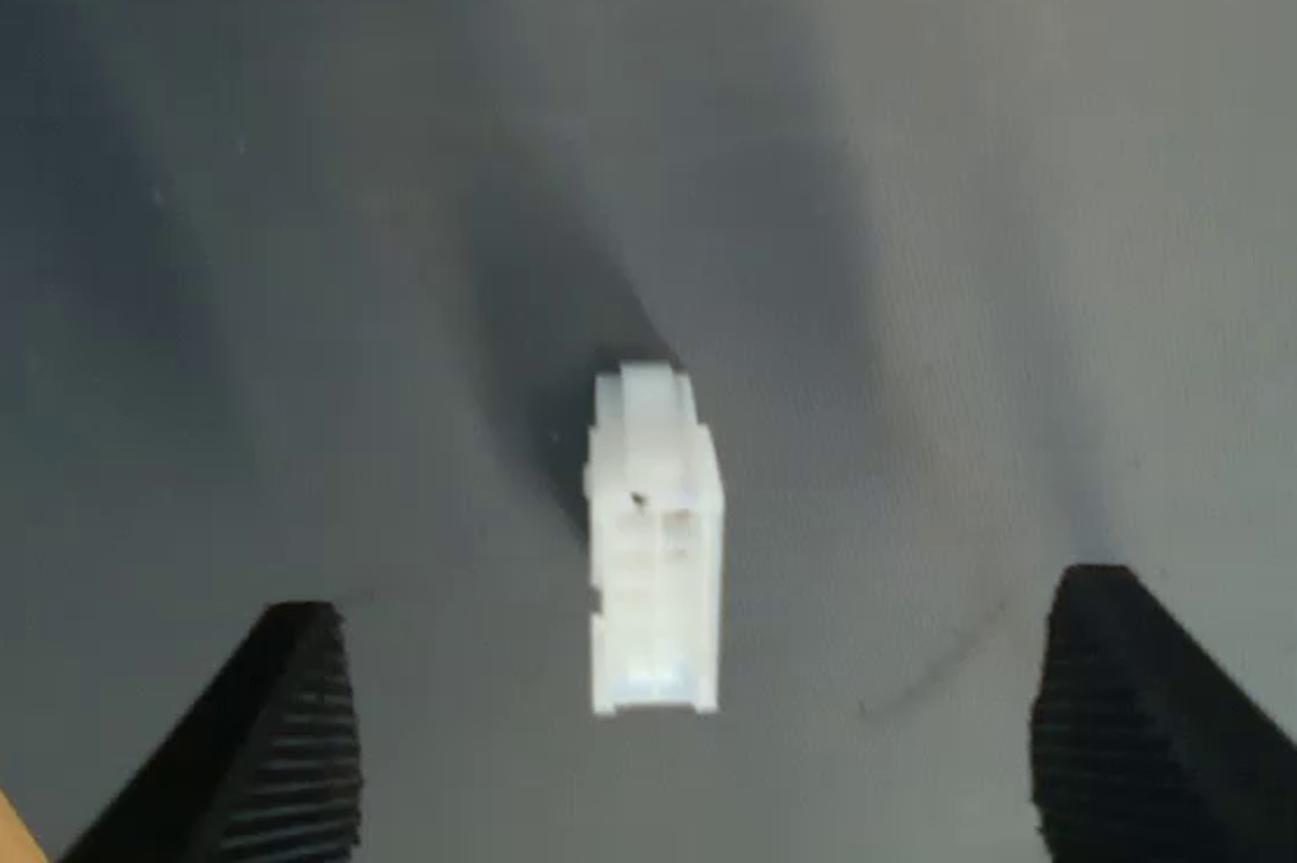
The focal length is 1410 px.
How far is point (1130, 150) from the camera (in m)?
0.136
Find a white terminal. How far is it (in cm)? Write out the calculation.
Location: (651, 539)
Edges: (651, 362), (659, 704)
Size in pixels = √((659 - 651)² + (704 - 362)²) = 342 px
True size ≈ 3.3 cm
Distance = focal length · true size / size in pixels = 1410 · 3.3 / 342 = 13.6 cm
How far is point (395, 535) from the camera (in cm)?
15.2
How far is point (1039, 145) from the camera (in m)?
0.136
